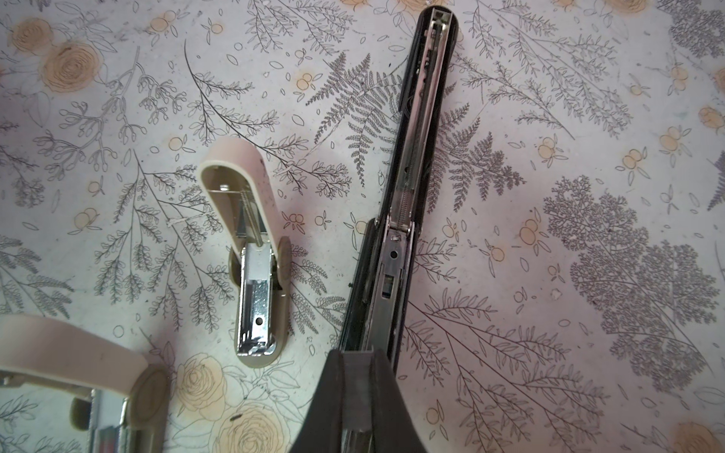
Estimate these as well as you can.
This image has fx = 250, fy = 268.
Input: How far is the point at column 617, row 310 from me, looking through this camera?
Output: 15.8 cm
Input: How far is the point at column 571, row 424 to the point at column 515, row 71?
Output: 21.9 cm
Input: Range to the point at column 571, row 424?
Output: 14.4 cm
